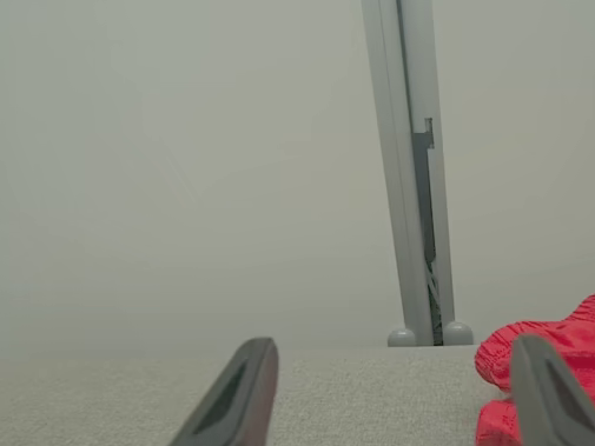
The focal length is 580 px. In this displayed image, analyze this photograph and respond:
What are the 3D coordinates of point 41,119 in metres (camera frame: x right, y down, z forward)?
(-0.310, -0.127, 0.770)

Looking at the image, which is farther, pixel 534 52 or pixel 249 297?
pixel 249 297

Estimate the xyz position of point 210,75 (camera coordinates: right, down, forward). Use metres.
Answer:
(-0.099, -0.171, 0.706)

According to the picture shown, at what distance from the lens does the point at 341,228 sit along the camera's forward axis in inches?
28.58

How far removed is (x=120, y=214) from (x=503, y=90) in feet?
1.645

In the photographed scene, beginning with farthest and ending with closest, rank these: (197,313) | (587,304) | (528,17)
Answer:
(197,313), (528,17), (587,304)

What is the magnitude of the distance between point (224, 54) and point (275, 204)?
0.183 meters

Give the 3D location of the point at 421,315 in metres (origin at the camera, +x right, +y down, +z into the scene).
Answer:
(0.161, 0.121, 0.739)

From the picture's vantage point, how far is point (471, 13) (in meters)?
0.620

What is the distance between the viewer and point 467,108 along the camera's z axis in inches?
25.66

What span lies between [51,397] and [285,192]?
1.144ft

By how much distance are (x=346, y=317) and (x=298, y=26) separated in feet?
1.190

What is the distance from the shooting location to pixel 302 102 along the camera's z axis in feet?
2.266

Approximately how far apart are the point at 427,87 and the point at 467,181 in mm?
120

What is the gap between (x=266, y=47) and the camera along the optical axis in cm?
68.1

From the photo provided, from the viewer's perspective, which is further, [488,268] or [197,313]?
[197,313]

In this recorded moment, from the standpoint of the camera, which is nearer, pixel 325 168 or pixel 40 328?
pixel 325 168

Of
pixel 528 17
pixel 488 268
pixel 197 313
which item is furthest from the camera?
pixel 197 313

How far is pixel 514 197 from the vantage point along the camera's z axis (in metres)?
0.665

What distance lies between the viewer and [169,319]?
32.51 inches

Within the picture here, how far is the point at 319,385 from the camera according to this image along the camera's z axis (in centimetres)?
42.0

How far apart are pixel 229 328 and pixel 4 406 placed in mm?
344

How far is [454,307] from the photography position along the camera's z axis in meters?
0.733
